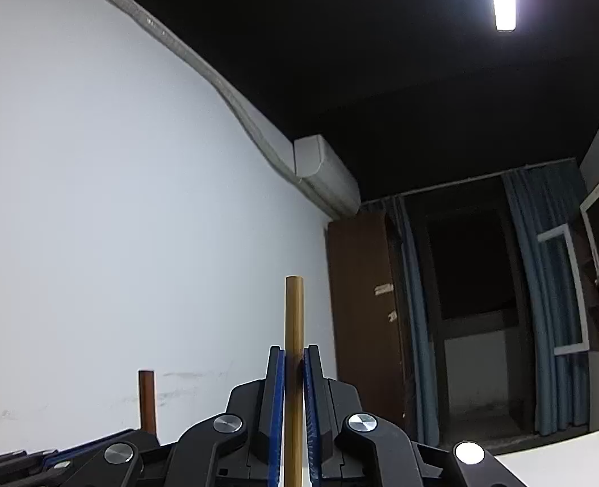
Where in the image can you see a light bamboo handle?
(293, 311)

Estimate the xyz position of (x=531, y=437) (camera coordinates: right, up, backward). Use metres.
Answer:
(1.864, -1.484, -2.007)

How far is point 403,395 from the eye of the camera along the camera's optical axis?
6.375 ft

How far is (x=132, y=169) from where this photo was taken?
3.182ft

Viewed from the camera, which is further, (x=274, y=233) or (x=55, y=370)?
(x=274, y=233)

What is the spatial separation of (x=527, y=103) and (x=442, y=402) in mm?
2522

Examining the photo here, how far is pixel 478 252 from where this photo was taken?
2.93 m

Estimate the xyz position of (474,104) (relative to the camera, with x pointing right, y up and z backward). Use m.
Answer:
(1.257, 1.024, -2.163)

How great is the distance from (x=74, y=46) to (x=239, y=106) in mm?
963

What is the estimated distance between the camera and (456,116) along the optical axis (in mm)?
2300

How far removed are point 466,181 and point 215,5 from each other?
2.60 m

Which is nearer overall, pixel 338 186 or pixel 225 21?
pixel 225 21

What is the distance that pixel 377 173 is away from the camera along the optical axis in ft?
9.73

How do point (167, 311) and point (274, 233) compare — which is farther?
point (274, 233)

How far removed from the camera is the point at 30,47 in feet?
2.12

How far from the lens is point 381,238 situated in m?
2.27

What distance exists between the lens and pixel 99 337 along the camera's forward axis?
2.375 feet

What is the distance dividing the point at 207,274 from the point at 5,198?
29.11 inches
